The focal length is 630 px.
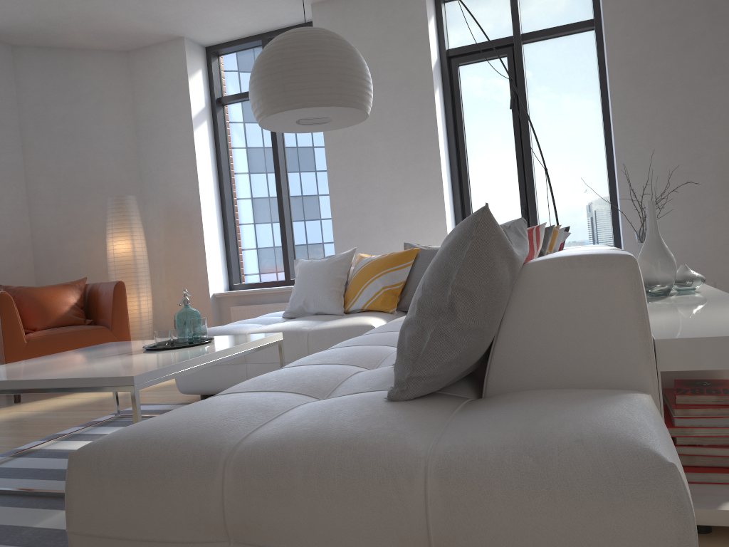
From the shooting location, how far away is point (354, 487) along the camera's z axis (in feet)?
3.75

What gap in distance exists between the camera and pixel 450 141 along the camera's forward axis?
17.7 feet

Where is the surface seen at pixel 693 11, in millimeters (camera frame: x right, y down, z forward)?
(2303, -1839, 4425)

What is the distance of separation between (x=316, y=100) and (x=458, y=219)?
9.26 ft

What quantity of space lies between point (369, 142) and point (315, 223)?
108 centimetres

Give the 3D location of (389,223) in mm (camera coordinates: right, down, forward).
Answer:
(205, -419, 5268)

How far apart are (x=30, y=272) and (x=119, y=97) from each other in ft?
6.01

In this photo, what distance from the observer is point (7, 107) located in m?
5.58

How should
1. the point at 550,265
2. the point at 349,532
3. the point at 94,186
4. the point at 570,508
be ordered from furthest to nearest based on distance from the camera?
1. the point at 94,186
2. the point at 550,265
3. the point at 349,532
4. the point at 570,508

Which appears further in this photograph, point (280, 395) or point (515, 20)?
point (515, 20)

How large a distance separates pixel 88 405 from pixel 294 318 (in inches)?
56.8

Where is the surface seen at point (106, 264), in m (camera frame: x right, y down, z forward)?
(-2.44, -0.08, 5.96)

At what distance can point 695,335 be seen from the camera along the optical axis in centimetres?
156

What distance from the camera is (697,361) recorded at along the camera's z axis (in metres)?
1.53

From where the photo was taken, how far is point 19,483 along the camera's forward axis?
250cm

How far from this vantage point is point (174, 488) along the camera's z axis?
127 centimetres

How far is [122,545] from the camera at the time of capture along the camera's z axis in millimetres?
1313

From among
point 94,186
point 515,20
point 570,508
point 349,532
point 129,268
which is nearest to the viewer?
point 570,508

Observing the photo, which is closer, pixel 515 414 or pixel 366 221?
pixel 515 414

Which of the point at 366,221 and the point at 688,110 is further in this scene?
the point at 366,221

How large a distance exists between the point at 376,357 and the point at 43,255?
4.63 meters

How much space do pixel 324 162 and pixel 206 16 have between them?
5.28 feet

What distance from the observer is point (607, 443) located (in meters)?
1.04
